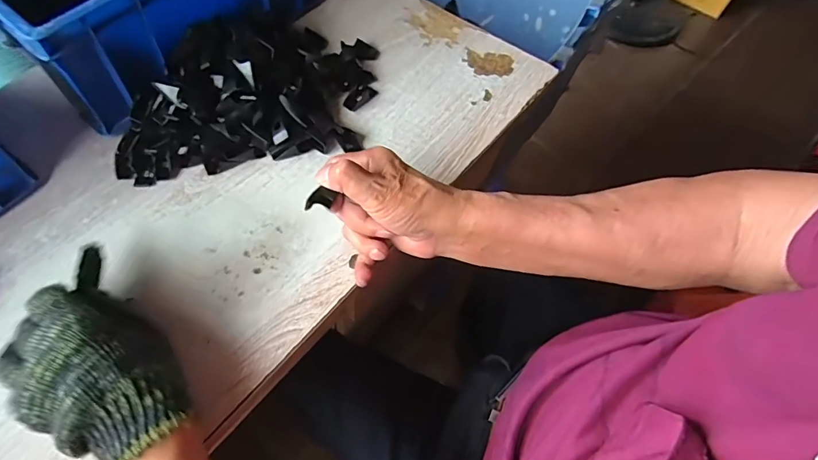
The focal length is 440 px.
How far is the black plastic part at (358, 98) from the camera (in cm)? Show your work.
Edges: (345, 108), (372, 87)
Real size ~ 3.8 cm
Size in the image = sqrt((372 - 345)**2 + (108 - 87)**2) = 34 px
Distance from the camera = focal length * real size / size in the image = 440 * 3.8 / 34 = 49.2 cm
